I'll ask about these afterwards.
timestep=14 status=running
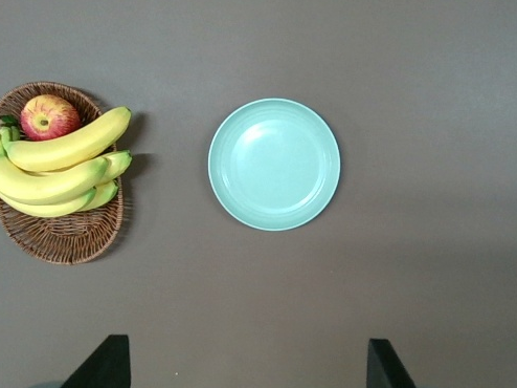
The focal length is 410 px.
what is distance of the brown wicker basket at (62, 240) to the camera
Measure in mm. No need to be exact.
657
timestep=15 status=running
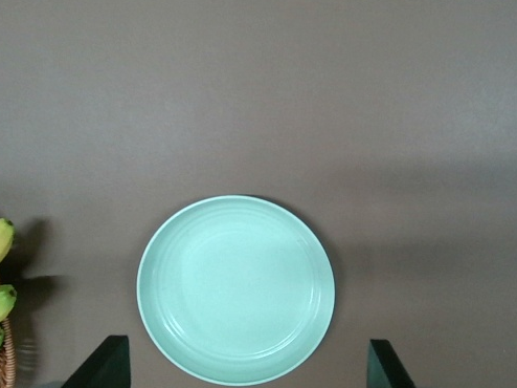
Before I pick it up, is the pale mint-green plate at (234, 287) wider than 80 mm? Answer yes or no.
yes
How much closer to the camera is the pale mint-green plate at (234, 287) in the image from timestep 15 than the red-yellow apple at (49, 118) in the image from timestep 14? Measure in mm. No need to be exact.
133
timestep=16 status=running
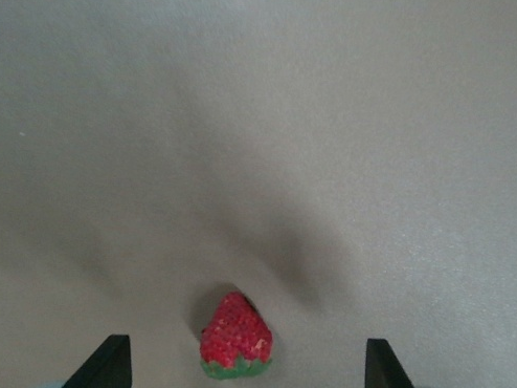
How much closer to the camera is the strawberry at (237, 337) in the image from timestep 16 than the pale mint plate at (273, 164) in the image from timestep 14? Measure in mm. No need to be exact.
460
